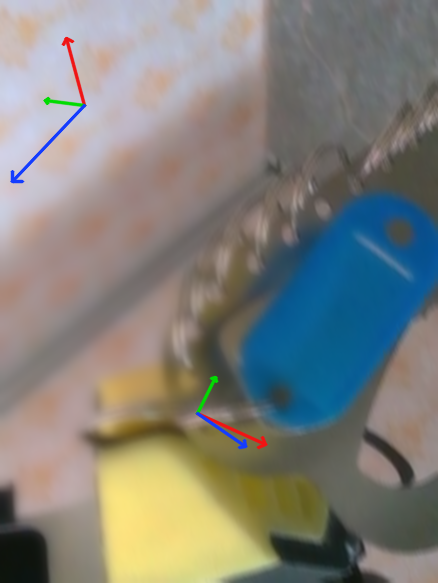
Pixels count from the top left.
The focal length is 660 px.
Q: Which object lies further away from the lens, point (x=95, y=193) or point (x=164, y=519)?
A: point (x=95, y=193)
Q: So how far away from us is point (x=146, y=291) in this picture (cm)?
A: 92.2 cm
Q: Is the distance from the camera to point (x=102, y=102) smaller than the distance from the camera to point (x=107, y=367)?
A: yep
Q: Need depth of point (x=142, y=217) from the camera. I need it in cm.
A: 85.2 cm
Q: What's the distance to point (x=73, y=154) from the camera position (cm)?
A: 68.5 cm
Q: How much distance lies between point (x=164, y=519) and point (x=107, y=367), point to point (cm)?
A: 76.1 cm
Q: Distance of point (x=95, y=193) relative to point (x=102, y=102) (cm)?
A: 12.0 cm
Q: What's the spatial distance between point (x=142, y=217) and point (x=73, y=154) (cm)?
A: 18.1 cm
